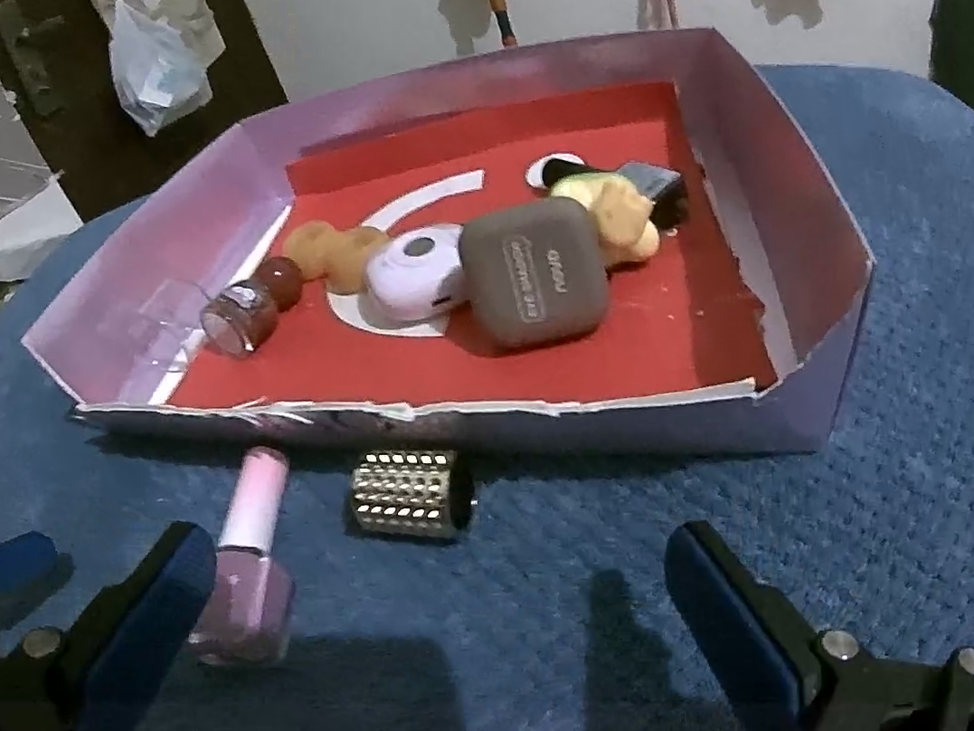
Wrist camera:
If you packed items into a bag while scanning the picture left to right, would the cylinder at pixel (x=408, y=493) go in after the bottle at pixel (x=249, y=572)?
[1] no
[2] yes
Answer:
[2]
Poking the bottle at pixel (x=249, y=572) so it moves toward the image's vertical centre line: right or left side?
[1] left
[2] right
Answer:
[1]
